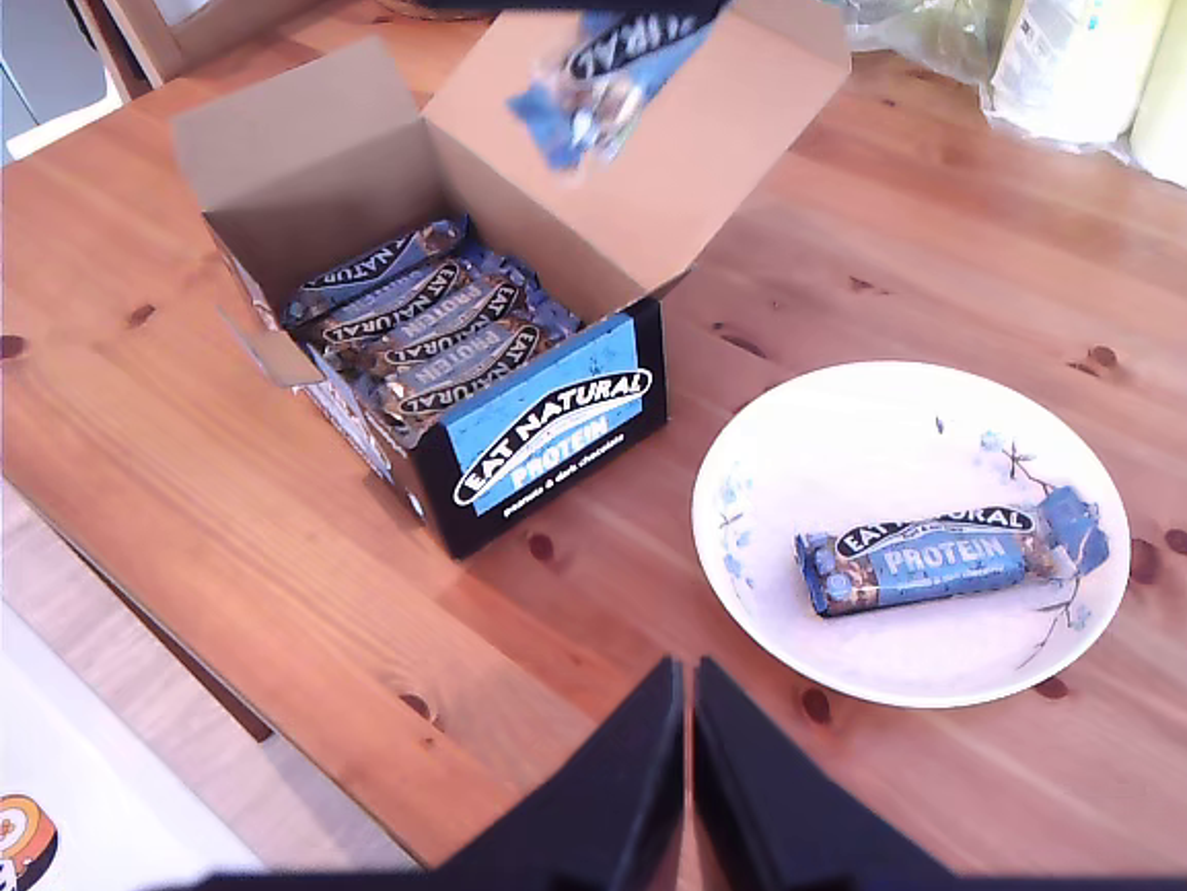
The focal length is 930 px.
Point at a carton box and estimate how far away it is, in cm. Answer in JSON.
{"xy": [309, 165], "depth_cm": 54.8}
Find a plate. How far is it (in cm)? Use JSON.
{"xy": [848, 445], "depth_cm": 48.7}
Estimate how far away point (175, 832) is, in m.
0.377
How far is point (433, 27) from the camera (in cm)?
82.7
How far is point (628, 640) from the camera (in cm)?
43.5
